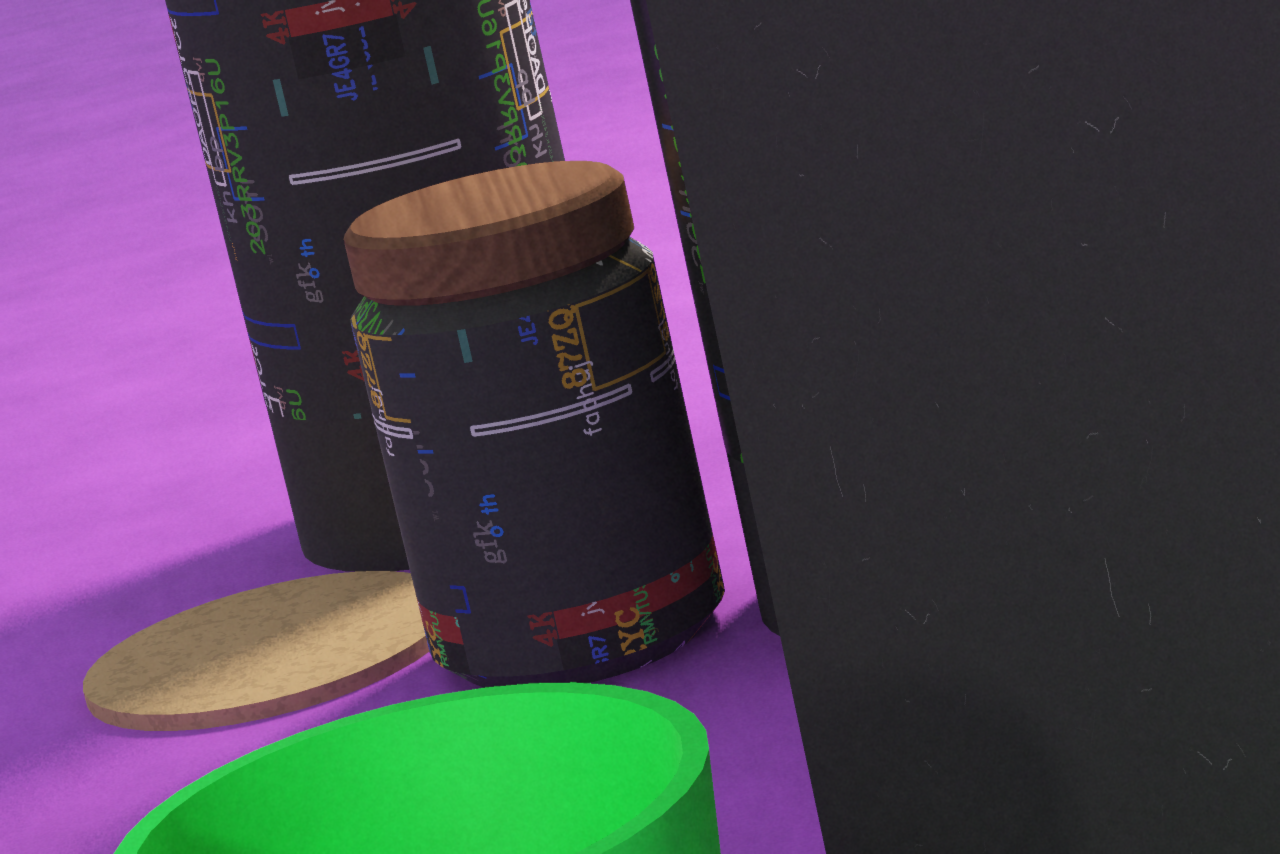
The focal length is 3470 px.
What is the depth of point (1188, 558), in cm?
42.1
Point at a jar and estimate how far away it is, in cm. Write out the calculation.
Position in the image: (533, 425)
Edge pixels: (384, 461), (682, 395)
Size in pixels = √((682 - 384)² + (461 - 395)²) = 305 px
Physical size ≈ 6.6 cm
Distance from the camera = focal length × physical size / size in pixels = 3470 × 6.6 / 305 = 75.1 cm
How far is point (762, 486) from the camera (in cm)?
54.7
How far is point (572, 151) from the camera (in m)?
1.345
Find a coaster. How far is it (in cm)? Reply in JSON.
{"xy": [260, 653], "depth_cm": 80.5}
